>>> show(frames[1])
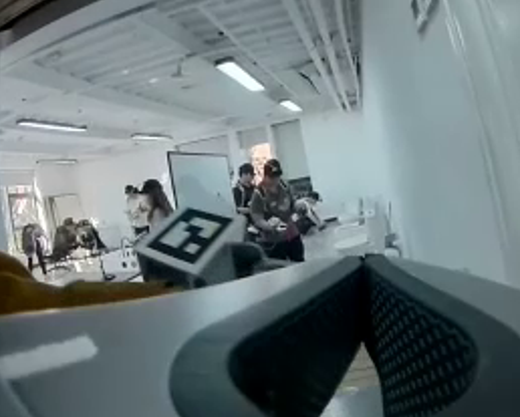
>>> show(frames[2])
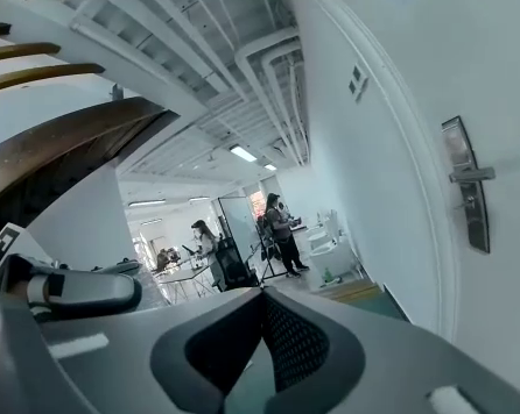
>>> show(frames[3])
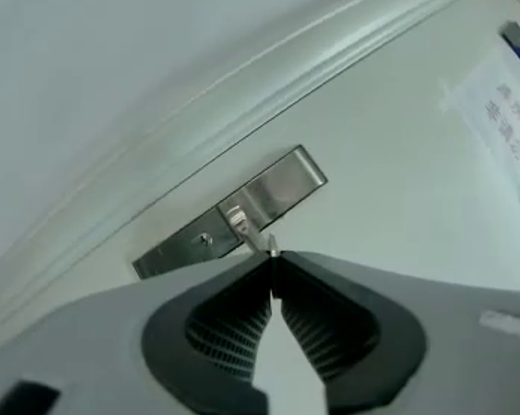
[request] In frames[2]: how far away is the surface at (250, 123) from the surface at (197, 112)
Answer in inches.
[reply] 45.5
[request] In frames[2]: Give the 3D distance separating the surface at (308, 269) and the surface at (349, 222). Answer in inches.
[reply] 51.1
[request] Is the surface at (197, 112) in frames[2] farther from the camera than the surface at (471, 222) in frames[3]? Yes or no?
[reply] Yes.
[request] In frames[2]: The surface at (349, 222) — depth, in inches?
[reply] 93.1
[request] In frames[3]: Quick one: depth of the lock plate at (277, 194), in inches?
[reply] 12.7
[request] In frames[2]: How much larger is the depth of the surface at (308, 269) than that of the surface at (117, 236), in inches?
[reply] 51.9
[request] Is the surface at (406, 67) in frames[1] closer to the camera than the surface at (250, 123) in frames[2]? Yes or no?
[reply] Yes.
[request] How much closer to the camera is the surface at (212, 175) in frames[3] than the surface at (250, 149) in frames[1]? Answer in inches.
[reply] 150.0
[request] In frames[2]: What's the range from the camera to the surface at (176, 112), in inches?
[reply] 62.5
